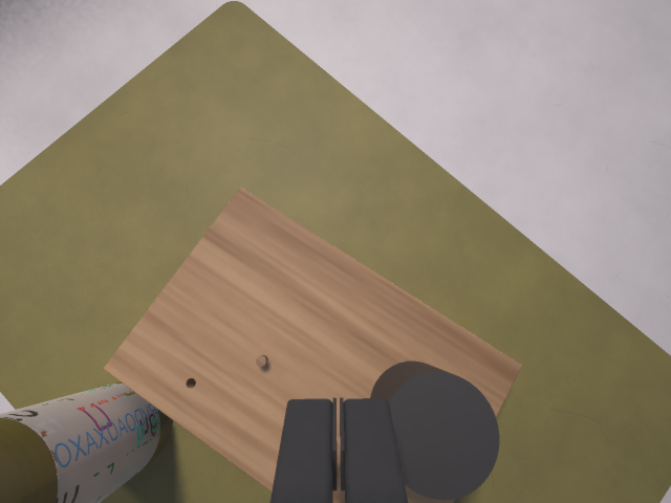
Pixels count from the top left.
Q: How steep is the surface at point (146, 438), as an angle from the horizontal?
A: approximately 90 deg
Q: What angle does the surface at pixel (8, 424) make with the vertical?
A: approximately 0 deg
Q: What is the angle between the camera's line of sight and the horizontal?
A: approximately 78 deg
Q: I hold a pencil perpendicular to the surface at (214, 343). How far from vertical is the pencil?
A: approximately 0 deg
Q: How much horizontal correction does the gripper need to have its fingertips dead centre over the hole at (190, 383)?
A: approximately 0.071 m
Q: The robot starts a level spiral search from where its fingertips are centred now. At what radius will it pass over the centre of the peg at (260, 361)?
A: approximately 0.037 m
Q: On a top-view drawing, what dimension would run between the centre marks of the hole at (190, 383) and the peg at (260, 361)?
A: approximately 0.037 m
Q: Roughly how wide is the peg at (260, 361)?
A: approximately 0.005 m
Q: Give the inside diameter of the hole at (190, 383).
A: approximately 0.005 m
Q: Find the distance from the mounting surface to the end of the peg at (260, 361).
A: approximately 0.007 m
